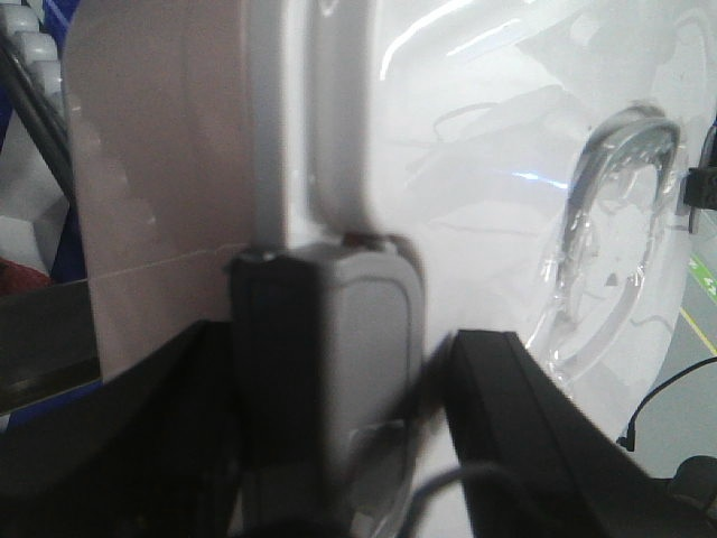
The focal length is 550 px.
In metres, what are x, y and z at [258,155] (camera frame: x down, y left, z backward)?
(-0.015, 0.014, -0.089)

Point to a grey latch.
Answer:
(359, 337)

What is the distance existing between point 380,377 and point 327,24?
2.32 inches

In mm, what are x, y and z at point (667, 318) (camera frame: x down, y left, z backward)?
(36, -156, -269)

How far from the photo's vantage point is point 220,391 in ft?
0.291

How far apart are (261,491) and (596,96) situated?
0.123 m

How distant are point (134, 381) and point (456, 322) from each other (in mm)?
68

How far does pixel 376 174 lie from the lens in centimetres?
9.1

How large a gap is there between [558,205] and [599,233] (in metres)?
0.036

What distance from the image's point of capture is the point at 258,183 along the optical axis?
0.090 meters

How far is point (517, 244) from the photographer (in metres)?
0.137

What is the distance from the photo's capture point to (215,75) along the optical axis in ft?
0.297

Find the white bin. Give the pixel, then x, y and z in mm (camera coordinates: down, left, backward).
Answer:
[169, 168], at (-14, 33, -104)

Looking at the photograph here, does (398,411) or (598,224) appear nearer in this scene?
(398,411)

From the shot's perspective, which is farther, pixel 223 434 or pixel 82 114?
pixel 82 114

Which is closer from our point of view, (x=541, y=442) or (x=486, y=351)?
(x=541, y=442)

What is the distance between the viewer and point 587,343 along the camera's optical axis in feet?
0.647

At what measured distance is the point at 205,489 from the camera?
74mm

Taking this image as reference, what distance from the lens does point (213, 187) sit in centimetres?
9.7
